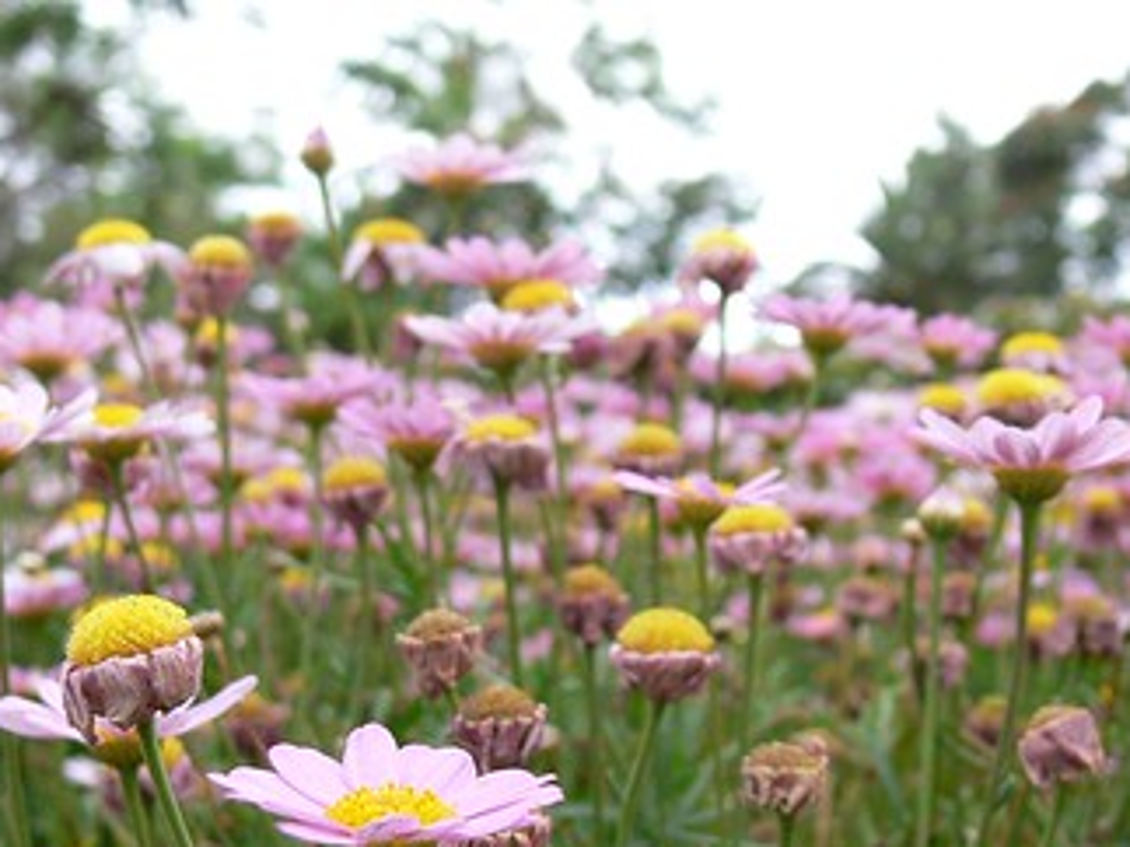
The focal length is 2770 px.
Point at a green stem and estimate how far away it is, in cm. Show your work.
Position in the image: (1012, 666)
Edge pixels: (981, 845), (1037, 505)
Size in the image = √((1037 - 981)² + (845 - 505)²) = 345 px
Actual size ≈ 5.5 cm
Distance = focal length × actual size / size in the image = 2770 × 5.5 / 345 = 44.2 cm
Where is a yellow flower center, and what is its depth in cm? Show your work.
Position in the image: (127, 628)
Edge pixels: (68, 645), (187, 614)
Size in the image = √((187 - 68)² + (645 - 614)²) = 123 px
Actual size ≈ 1.6 cm
Distance = focal length × actual size / size in the image = 2770 × 1.6 / 123 = 36.0 cm
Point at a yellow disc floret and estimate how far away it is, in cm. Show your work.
Position in the image: (390, 806)
Edge pixels: (330, 806), (449, 806)
Size in the image = 449 - 330 = 119 px
Actual size ≈ 1.5 cm
Distance = focal length × actual size / size in the image = 2770 × 1.5 / 119 = 34.9 cm
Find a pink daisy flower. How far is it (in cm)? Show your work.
Position in the image: (390, 796)
Edge pixels: (211, 778), (561, 799)
Size in the image = √((561 - 211)² + (799 - 778)²) = 351 px
Actual size ≈ 4.5 cm
Distance = focal length × actual size / size in the image = 2770 × 4.5 / 351 = 35.5 cm
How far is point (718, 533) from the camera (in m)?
0.505
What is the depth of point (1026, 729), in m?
0.458
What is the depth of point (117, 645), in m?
0.358
